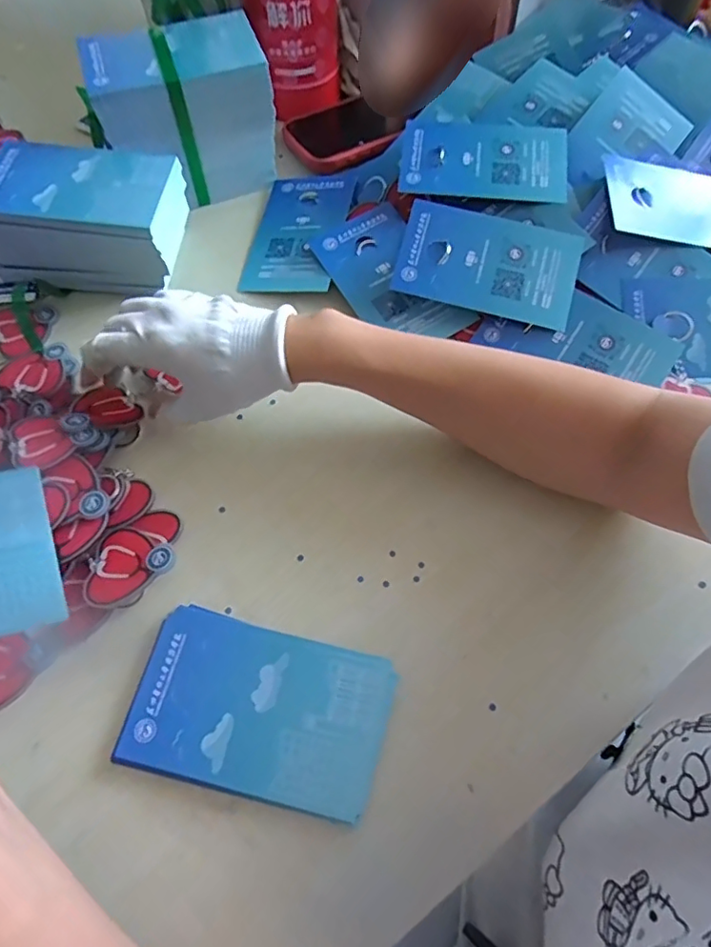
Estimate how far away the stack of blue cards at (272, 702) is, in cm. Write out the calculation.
Edge pixels: (140, 678), (383, 744)
Actual size ≈ 14.3 cm
Size in the image = √((383 - 140)² + (744 - 678)²) = 252 px
Focal length ≈ 550 px
Depth = focal length × actual size / size in the image = 550 × 14.3 / 252 = 31.2 cm
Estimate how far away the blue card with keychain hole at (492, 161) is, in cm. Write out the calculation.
Edge pixels: (400, 156), (567, 167)
Actual size ≈ 14.0 cm
Size in the image = √((567 - 400)² + (167 - 156)²) = 167 px
Depth = focal length × actual size / size in the image = 550 × 14.0 / 167 = 46.1 cm
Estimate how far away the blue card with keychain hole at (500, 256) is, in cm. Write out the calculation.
Edge pixels: (400, 244), (575, 286)
Actual size ≈ 13.8 cm
Size in the image = √((575 - 400)² + (286 - 244)²) = 180 px
Depth = focal length × actual size / size in the image = 550 × 13.8 / 180 = 42.2 cm
